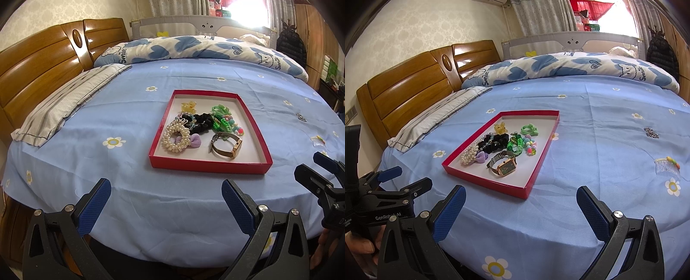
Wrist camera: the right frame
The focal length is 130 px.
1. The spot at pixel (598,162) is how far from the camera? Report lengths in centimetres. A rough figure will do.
That's 22 centimetres.
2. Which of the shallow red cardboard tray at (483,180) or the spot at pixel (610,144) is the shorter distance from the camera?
It's the shallow red cardboard tray at (483,180).
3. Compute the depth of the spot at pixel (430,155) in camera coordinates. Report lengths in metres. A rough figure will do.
Around 0.36 metres.
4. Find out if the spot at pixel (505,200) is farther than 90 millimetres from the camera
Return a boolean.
true
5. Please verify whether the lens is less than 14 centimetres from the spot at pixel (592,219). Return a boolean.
true
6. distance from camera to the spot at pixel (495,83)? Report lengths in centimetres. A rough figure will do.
That's 96 centimetres.
